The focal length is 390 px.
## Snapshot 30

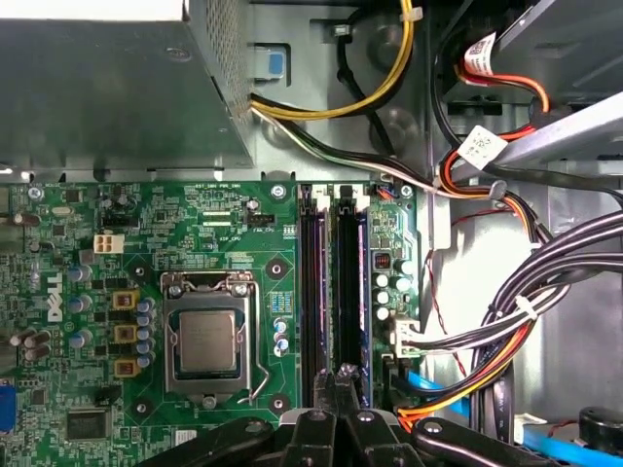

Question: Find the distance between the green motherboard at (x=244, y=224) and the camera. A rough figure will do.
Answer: About 9in

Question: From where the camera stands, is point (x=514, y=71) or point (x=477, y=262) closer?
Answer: Point (x=514, y=71)

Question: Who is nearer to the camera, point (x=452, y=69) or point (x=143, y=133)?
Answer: Point (x=143, y=133)

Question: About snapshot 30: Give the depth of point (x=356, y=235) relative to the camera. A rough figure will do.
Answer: About 8in

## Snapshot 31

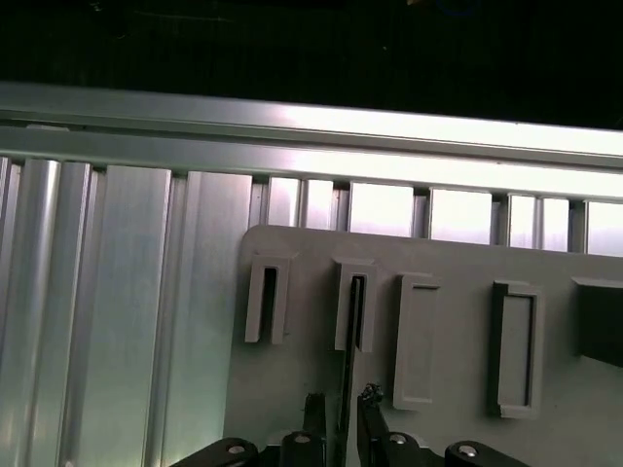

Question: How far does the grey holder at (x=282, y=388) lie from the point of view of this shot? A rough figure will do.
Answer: About 7in

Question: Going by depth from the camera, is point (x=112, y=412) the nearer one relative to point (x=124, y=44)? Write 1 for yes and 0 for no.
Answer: 1

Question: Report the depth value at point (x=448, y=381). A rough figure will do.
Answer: About 7in

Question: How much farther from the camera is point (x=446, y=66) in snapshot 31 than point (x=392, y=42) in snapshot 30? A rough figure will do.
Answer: 30in

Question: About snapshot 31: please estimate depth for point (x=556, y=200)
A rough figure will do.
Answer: About 8in

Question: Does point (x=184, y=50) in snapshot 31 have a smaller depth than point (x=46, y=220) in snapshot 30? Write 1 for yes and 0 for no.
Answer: 0

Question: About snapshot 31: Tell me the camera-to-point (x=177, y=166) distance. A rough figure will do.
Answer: About 7in

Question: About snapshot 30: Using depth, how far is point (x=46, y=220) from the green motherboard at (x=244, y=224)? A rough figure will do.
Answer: About 4in

